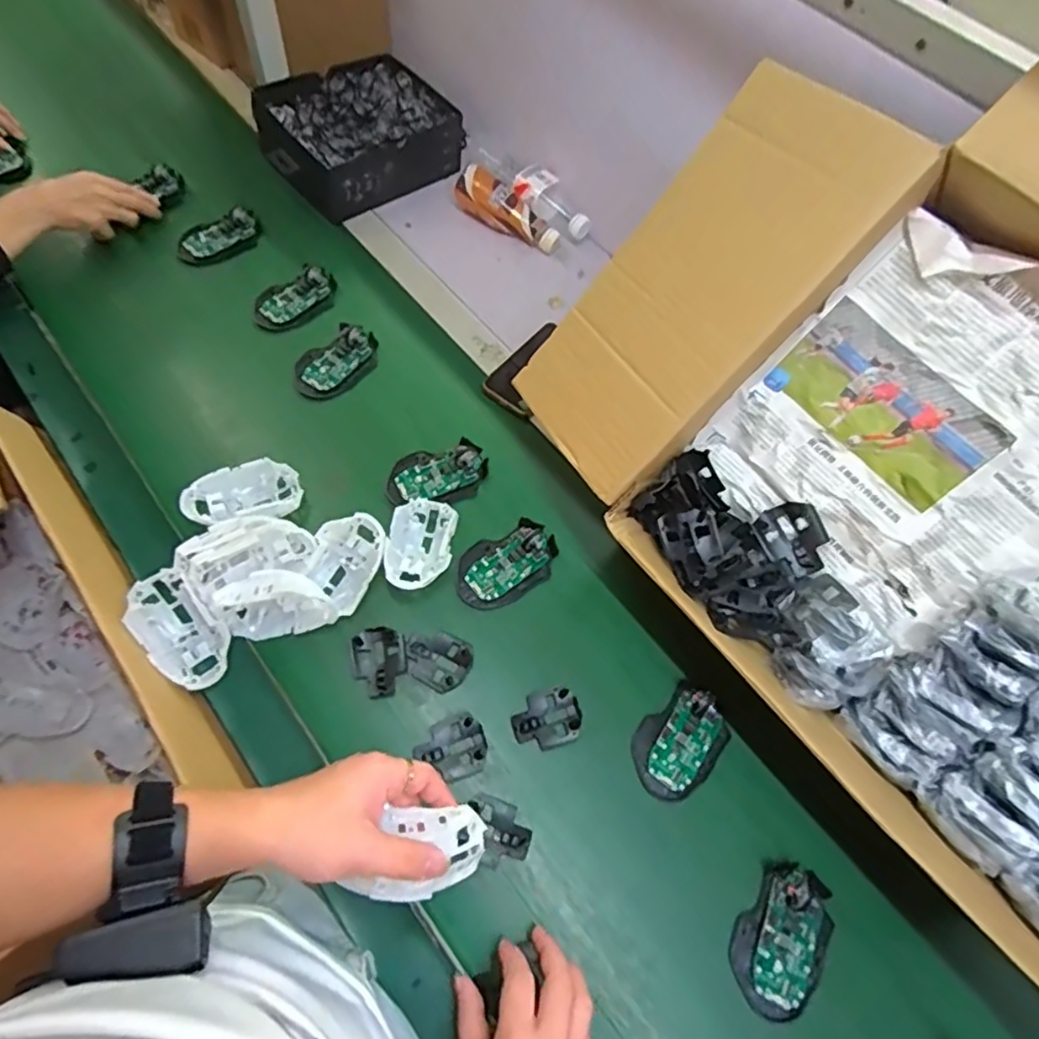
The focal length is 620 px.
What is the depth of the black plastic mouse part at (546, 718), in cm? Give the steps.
Edges: (511, 718), (582, 718)
Real size ≈ 6.9 cm
Size in the image = 582 − 511 = 71 px
Distance from the camera = focal length × real size / size in the image = 620 × 6.9 / 71 = 60.3 cm
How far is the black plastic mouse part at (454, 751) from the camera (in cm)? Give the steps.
Edges: (478, 720), (437, 770)
Real size ≈ 6.0 cm
Size in the image = √((478 − 437)² + (770 − 720)²) = 65 px
Distance from the camera = focal length × real size / size in the image = 620 × 6.0 / 65 = 57.2 cm
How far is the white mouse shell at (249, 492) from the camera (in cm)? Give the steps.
Edges: (178, 499), (301, 485)
Real size ≈ 12.9 cm
Size in the image = √((301 − 178)² + (499 − 485)²) = 124 px
Distance from the camera = focal length × real size / size in the image = 620 × 12.9 / 124 = 64.5 cm
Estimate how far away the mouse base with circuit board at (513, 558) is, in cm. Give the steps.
Edges: (457, 593), (554, 539)
Real size ≈ 11.8 cm
Size in the image = √((554 − 457)² + (593 − 539)²) = 111 px
Distance from the camera = focal length × real size / size in the image = 620 × 11.8 / 111 = 65.9 cm
